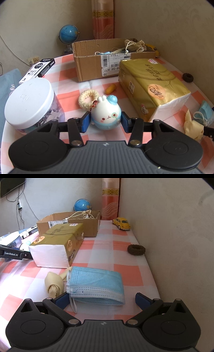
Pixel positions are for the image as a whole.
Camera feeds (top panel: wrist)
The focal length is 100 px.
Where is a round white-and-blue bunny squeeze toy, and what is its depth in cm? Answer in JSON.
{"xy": [107, 114], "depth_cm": 12.0}
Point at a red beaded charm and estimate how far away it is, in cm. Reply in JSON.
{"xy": [93, 105], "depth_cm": 13.0}
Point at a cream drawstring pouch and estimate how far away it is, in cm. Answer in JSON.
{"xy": [134, 45], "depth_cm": 26.9}
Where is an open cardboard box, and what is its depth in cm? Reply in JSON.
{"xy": [91, 67], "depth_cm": 22.0}
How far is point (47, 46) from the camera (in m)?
0.96
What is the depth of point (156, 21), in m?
0.33
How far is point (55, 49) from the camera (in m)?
1.03
